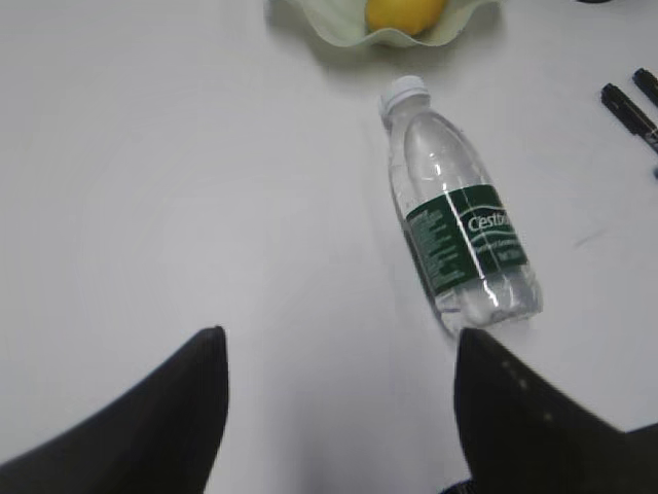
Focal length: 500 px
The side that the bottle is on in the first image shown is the right.
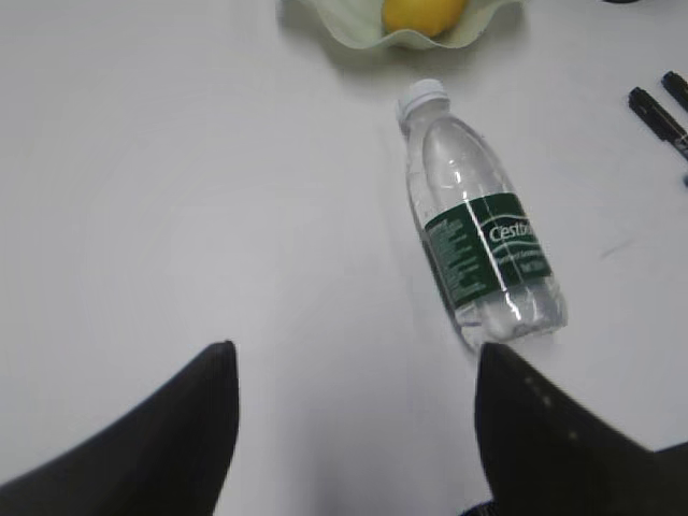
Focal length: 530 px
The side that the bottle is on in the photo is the right.
